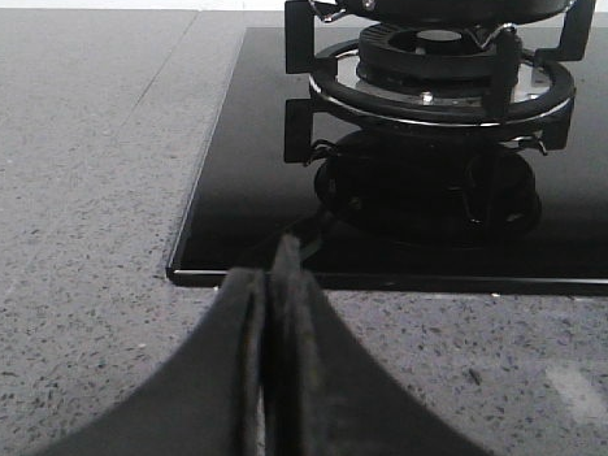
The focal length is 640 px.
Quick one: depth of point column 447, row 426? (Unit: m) The depth is 0.073 metres.
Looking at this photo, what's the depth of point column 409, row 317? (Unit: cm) Maybe 23.5 centimetres.
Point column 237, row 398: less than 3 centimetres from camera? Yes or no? no
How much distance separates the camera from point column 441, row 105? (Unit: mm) 384 millimetres.
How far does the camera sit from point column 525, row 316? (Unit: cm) Close to 23.7 centimetres.
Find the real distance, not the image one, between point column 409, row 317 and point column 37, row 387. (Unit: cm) Roughly 12.7 centimetres.
